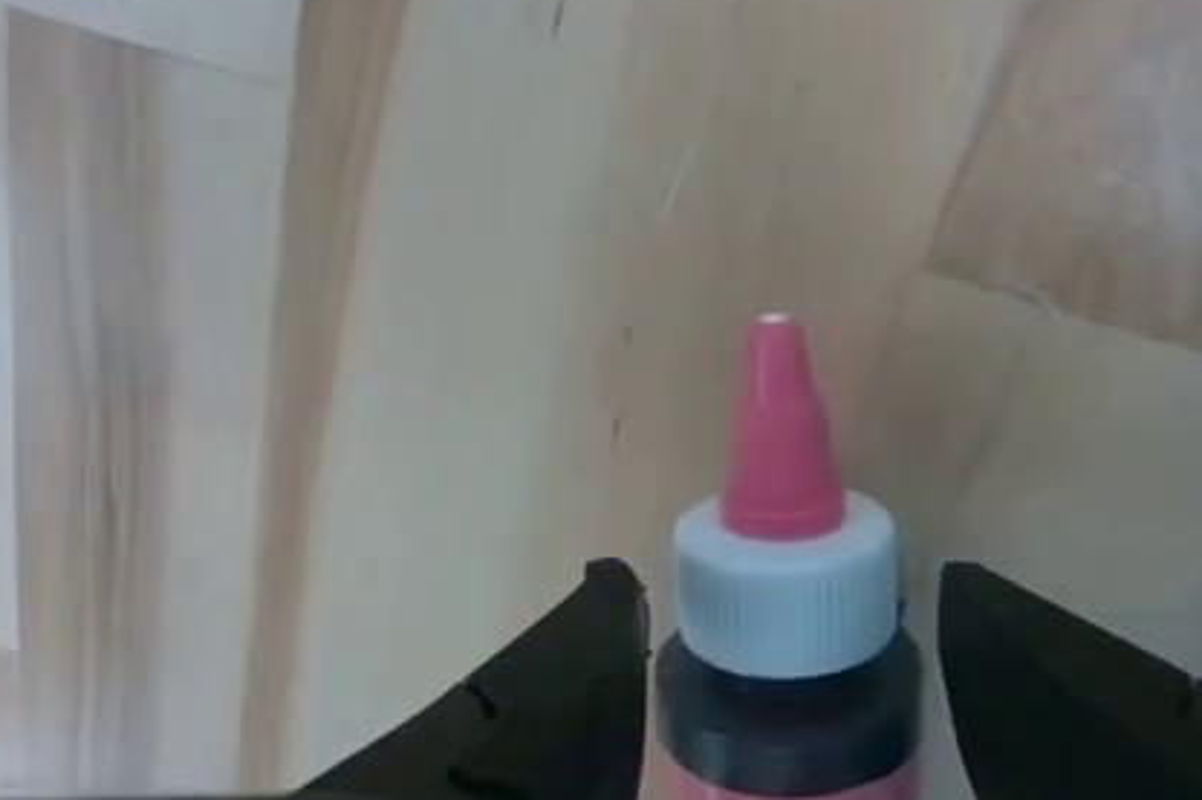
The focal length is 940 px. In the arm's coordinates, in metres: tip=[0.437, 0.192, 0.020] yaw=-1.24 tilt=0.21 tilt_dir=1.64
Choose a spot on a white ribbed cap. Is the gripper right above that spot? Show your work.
White ribbed cap: at (790, 613)
Going straight down, the gripper lands at: (796, 593)
Error right in the image ~ 0.000 m
Error up in the image ~ 0.002 m
Image right, in the arm's axes = (cos(yaw), sin(yaw)) = (cos(-1.24), sin(-1.24)) = (0.325, -0.946)
Image up, in the arm's axes = (-sin(yaw), cos(yaw)) = (0.946, 0.325)
Move = error right * image right + error up * image up = 0.000 * (0.325, -0.946) + 0.002 * (0.946, 0.325) = (0.002, 0.001) m
Target = tip + move = (0.437, 0.192) + (0.002, 0.001) = (0.439, 0.193) m
Length of the move = sqrt(0.002**2 + 0.001**2) = 0.002 m
Lined up (within 0.02 m)? 0.002 < 0.02, so yes
